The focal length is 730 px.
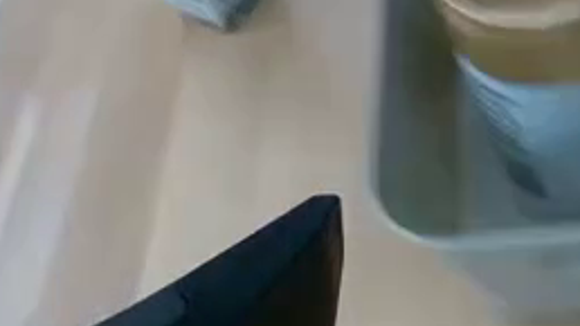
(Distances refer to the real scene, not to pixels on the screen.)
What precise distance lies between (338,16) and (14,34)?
0.207 m

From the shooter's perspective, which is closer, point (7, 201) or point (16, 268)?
point (16, 268)

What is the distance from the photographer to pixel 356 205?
292mm

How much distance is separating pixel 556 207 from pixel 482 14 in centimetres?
9.4

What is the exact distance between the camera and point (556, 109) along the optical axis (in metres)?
0.189

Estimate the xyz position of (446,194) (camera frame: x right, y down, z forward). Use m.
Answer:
(0.054, 0.011, 0.247)

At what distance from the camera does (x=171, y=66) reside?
1.248ft

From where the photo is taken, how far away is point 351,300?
27.3 cm

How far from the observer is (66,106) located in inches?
15.71

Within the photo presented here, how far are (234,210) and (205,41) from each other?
0.104m

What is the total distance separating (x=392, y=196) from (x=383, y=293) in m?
0.082

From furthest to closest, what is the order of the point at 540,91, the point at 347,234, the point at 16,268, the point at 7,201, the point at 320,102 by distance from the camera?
the point at 7,201 > the point at 16,268 > the point at 320,102 > the point at 347,234 > the point at 540,91

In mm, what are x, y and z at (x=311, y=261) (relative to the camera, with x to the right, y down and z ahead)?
(3, 12, 91)

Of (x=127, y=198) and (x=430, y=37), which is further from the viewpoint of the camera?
(x=127, y=198)

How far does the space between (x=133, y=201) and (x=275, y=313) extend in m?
0.273

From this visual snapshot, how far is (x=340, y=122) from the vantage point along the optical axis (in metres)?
0.316

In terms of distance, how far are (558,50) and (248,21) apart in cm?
22.6

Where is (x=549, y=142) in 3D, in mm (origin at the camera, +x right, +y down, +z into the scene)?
(76, -6, 204)

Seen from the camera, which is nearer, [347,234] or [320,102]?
[347,234]

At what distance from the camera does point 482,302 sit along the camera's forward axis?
0.249 metres

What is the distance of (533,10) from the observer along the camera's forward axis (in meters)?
0.162

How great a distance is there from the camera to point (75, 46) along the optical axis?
423mm

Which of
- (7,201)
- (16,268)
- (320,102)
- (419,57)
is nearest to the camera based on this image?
(419,57)
